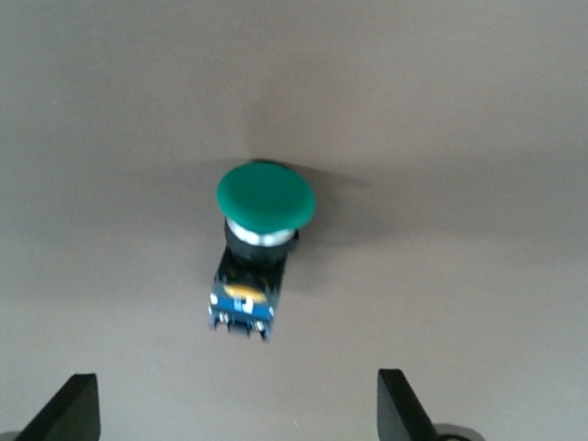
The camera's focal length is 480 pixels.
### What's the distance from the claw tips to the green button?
70 mm

